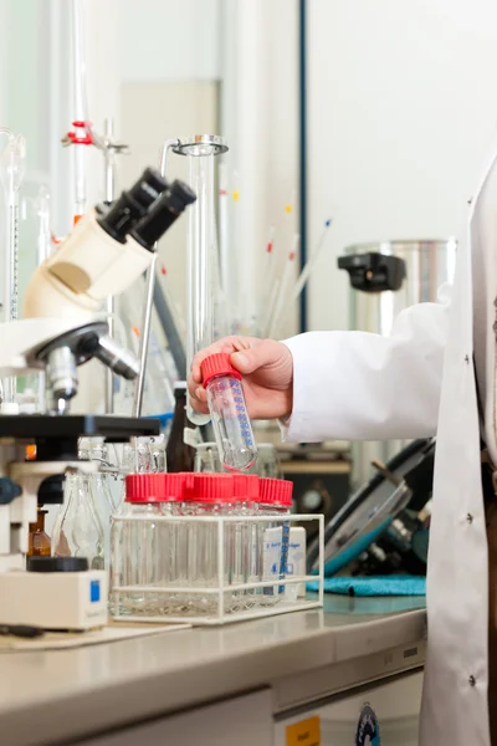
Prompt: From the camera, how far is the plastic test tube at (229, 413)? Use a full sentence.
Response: Seen from the camera, the plastic test tube at (229, 413) lies at a depth of 165.5 centimeters.

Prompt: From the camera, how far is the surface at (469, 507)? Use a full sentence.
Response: Seen from the camera, the surface at (469, 507) lies at a depth of 168.1 centimeters.

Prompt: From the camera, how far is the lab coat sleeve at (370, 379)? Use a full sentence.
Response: Seen from the camera, the lab coat sleeve at (370, 379) lies at a depth of 187.4 centimeters.

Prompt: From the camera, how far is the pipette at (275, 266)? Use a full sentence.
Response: Seen from the camera, the pipette at (275, 266) lies at a depth of 267.2 centimeters.

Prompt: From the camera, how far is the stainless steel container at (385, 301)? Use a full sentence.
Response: Seen from the camera, the stainless steel container at (385, 301) lies at a depth of 247.2 centimeters.

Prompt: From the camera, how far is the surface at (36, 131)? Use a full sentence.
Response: Seen from the camera, the surface at (36, 131) lies at a depth of 232.4 centimeters.

